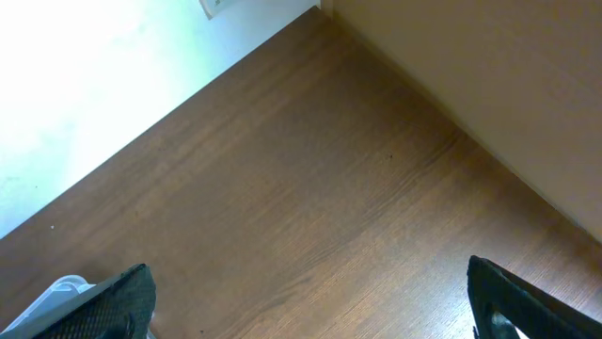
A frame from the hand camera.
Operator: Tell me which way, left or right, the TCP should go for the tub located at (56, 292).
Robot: left
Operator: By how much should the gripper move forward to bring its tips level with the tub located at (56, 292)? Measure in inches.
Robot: approx. 8.3in
